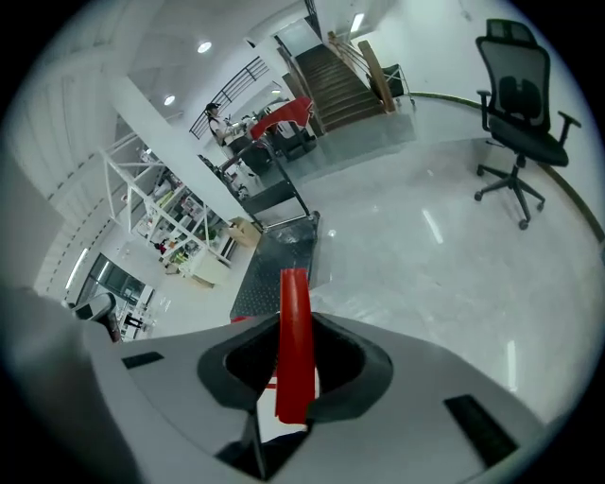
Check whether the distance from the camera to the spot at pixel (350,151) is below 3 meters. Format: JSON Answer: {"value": true}
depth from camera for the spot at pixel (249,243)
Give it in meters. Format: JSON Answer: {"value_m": 1.61}
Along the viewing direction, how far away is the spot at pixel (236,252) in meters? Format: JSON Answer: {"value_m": 1.80}
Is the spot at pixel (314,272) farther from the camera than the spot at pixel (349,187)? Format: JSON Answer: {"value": false}
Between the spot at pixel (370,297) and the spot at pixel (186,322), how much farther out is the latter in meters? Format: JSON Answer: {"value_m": 0.86}
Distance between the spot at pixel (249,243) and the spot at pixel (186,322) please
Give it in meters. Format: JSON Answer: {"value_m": 1.54}
